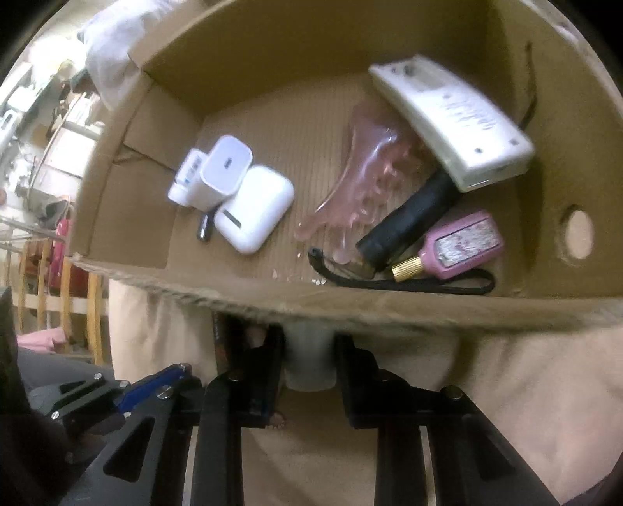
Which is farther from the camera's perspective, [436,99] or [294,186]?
[294,186]

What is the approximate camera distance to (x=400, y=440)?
0.05 m

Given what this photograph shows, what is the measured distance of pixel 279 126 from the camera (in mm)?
166

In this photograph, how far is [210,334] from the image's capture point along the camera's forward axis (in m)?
0.16

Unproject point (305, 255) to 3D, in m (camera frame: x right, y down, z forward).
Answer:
(-0.003, -0.009, 0.144)

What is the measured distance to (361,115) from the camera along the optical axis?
5.11 inches

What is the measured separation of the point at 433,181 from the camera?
10.5 cm

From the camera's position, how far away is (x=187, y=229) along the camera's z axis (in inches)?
7.50

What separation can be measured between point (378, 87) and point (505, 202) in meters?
0.12

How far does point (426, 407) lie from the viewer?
6.3cm

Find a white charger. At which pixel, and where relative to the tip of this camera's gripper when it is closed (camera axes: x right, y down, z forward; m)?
(225, 171), offset (-0.055, -0.099, 0.008)

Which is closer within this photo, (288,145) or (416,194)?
(416,194)

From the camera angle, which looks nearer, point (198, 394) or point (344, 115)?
point (198, 394)

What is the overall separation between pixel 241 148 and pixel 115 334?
0.893 ft

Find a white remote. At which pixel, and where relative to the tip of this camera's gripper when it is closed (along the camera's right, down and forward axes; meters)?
[452,117], offset (0.068, -0.111, -0.045)

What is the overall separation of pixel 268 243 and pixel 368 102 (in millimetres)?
125

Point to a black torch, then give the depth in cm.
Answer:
(409, 218), 10.9 cm

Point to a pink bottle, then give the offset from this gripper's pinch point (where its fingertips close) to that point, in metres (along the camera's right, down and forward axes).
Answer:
(456, 245), offset (0.070, -0.048, -0.028)

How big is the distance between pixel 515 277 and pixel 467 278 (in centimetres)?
3.3

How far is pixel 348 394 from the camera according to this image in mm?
71

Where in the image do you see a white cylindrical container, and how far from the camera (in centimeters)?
(309, 362), 10.4 centimeters

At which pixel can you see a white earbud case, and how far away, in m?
[254, 208], 0.140 m

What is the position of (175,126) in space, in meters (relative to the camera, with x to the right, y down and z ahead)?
(-0.133, -0.142, 0.177)
